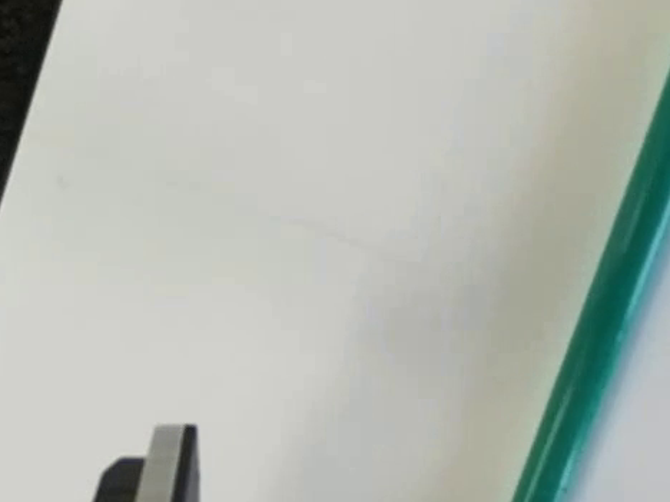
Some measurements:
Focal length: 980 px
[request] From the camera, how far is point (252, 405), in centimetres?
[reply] around 18.1 centimetres
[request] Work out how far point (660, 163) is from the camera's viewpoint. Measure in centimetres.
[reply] around 16.4 centimetres
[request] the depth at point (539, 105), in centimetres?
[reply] around 16.5 centimetres
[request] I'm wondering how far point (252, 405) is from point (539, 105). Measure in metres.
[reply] around 0.073 metres
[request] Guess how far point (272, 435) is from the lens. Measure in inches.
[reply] around 7.2 inches
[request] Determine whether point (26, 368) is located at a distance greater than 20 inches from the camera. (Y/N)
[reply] N
